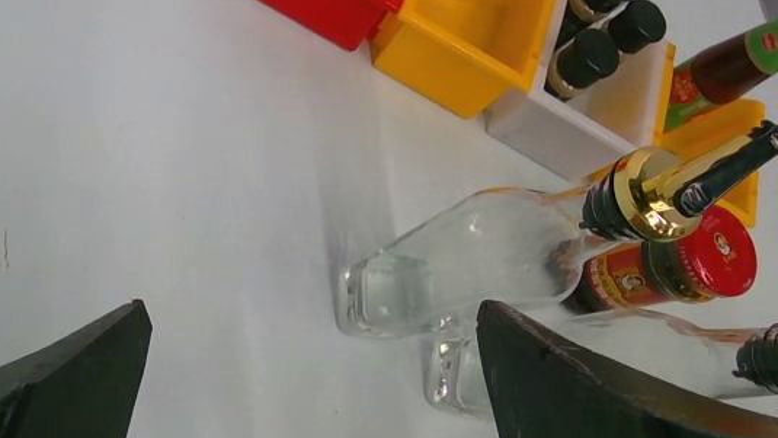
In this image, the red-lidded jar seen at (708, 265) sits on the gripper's right.
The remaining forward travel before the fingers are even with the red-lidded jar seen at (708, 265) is fifteen centimetres.
